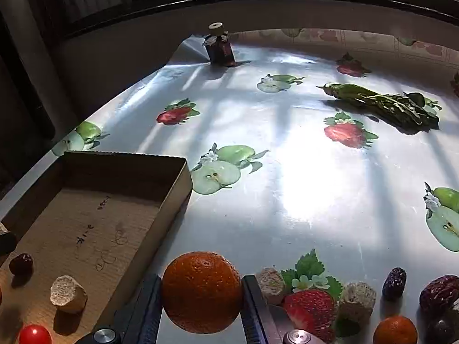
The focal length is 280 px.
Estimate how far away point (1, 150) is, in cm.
165.0
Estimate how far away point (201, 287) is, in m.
0.103
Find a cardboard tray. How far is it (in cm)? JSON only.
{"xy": [127, 159], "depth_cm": 31.9}
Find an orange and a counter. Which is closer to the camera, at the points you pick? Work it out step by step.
Orange: at (201, 292), depth: about 10.3 cm
Counter: at (316, 186), depth: about 27.0 cm
Comparison: 10.3 < 27.0
Closer: orange
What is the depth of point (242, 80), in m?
0.492
